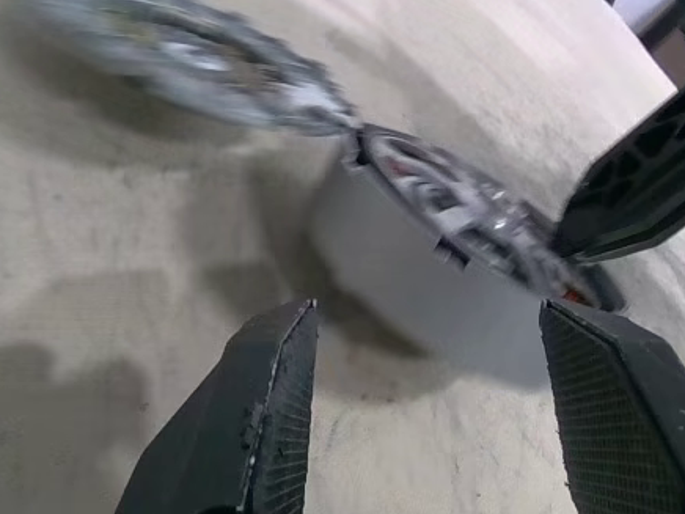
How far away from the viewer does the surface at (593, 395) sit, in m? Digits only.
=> 0.081
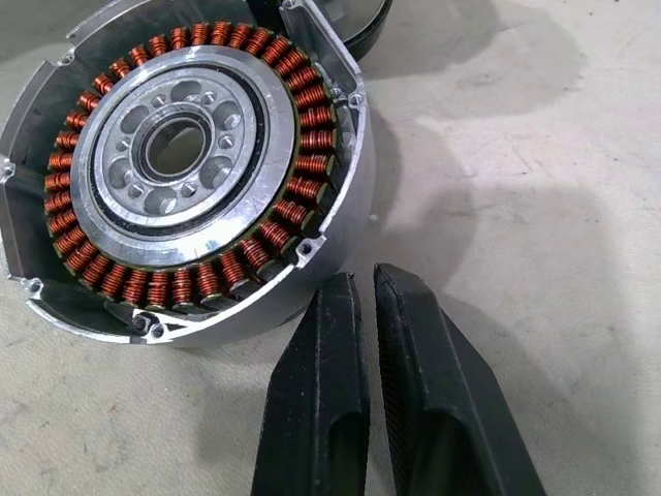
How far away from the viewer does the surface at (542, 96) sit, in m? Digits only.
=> 0.127
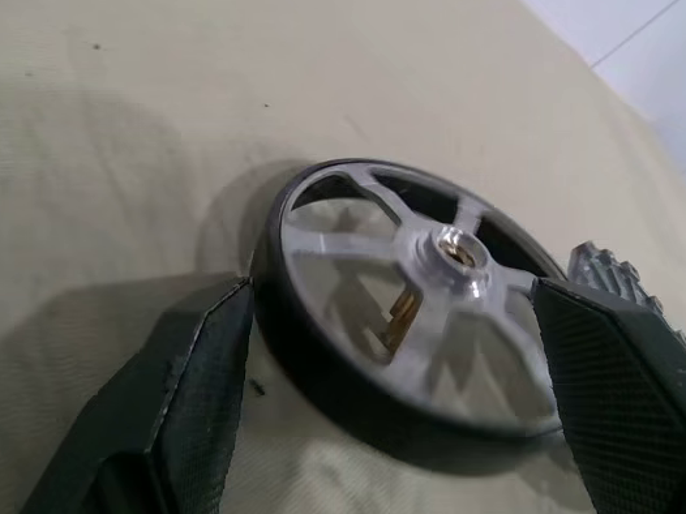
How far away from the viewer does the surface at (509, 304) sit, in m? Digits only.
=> 0.138
